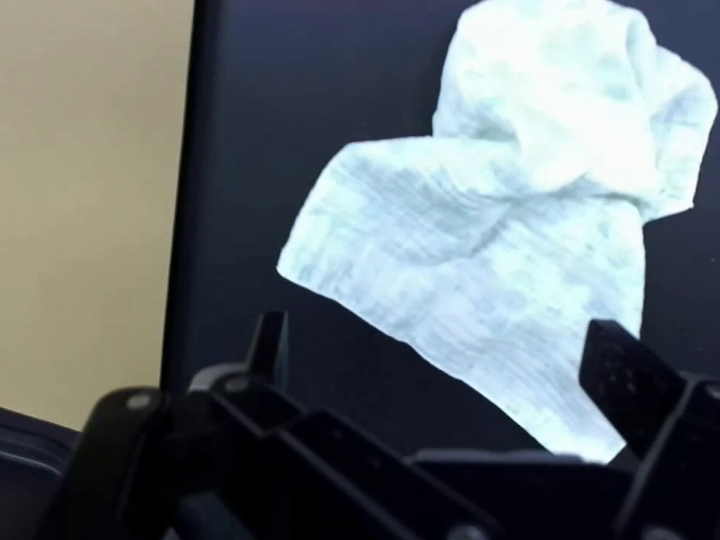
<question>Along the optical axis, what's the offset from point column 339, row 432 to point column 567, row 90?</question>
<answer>Estimated 7.7 in.</answer>
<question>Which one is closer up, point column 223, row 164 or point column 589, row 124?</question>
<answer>Point column 589, row 124 is closest.</answer>
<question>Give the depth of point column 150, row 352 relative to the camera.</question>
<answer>Maybe 16.1 in.</answer>
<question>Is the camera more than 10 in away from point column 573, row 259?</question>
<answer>yes</answer>
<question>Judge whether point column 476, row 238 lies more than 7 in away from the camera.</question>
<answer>yes</answer>
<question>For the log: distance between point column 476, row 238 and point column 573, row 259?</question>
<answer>Looks like 2.2 in.</answer>
